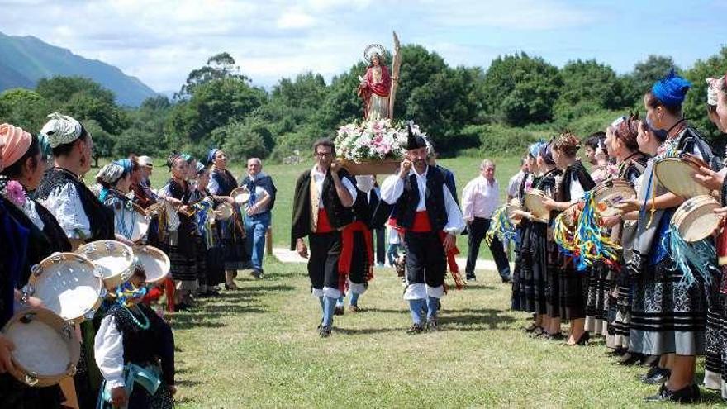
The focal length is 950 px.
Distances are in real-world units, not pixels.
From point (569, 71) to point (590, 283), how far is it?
216ft

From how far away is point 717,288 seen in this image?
5.74 metres

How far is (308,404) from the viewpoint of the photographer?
730 centimetres

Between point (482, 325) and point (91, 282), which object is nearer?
point (91, 282)

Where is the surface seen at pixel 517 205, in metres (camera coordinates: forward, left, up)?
(10.13, -1.64, -0.01)

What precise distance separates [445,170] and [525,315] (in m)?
2.10

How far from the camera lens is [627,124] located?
25.8ft

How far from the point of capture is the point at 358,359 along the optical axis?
9031 mm

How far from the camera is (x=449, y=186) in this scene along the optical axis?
35.2 feet

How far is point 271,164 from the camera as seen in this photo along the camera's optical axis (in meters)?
63.4

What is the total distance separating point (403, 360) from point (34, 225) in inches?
203

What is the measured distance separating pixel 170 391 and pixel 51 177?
1445 millimetres

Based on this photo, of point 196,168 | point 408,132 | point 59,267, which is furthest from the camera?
point 196,168

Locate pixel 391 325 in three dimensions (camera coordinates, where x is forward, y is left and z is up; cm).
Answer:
(1111, -32, -141)

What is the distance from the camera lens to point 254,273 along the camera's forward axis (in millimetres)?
16203

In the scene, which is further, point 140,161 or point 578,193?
point 140,161

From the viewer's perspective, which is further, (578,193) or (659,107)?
(578,193)

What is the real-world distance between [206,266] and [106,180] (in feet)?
16.7

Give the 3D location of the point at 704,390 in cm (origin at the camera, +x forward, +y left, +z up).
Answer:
(718, -257, -140)

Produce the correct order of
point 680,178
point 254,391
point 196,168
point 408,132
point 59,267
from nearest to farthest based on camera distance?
1. point 59,267
2. point 680,178
3. point 254,391
4. point 408,132
5. point 196,168

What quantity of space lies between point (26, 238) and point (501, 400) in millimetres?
4211

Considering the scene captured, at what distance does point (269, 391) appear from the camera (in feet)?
25.6

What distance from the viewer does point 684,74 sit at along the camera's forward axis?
54.7 m
